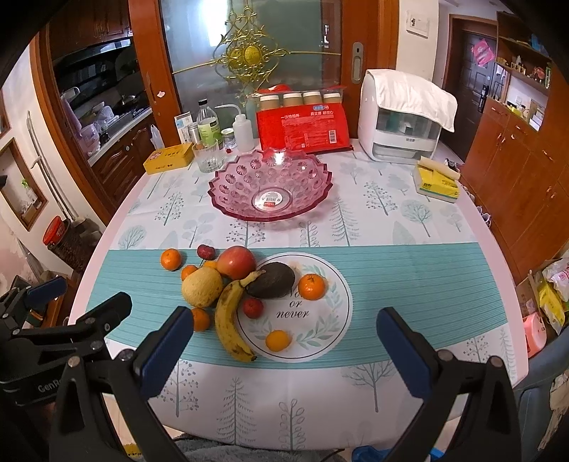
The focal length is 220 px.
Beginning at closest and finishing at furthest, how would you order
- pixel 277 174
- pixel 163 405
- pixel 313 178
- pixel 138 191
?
pixel 163 405
pixel 313 178
pixel 277 174
pixel 138 191

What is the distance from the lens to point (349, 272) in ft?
1.286

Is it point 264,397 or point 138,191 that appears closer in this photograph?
point 264,397

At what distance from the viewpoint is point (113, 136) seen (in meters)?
1.086

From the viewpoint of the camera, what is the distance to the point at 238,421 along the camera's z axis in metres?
0.239

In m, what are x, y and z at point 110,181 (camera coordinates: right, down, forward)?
(-1.242, -0.450, 1.127)

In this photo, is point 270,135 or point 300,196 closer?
point 300,196

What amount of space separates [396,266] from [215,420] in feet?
1.394

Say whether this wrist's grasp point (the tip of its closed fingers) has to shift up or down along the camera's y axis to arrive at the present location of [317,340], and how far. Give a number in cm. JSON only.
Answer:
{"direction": "down", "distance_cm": 11.6}

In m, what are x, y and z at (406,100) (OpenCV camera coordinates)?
(0.327, -0.389, 0.424)

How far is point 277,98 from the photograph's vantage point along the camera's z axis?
526mm

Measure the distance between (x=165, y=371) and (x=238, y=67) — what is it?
0.822 metres

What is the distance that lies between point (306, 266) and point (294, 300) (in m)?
0.072

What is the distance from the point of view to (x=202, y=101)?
56.3 centimetres

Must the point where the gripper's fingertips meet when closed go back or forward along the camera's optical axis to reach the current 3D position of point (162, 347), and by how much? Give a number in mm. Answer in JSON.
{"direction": "back", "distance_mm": 53}

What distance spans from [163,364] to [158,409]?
32.0 cm

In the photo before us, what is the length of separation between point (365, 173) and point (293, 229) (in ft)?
0.982

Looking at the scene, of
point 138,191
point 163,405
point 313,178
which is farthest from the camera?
point 138,191

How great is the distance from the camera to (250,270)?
0.355m

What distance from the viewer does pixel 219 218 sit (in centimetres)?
49.3

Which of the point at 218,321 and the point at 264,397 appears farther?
the point at 218,321

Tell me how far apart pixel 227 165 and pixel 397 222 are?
0.442 meters

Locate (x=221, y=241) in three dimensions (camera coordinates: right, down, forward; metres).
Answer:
(-0.137, -0.007, 0.450)

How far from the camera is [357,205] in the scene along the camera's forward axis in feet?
1.635

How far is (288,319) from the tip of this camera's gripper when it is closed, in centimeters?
23.1

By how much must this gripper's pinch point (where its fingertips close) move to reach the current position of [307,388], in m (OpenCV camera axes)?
(0.031, 0.178, 0.143)

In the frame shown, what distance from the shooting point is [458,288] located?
0.344 meters
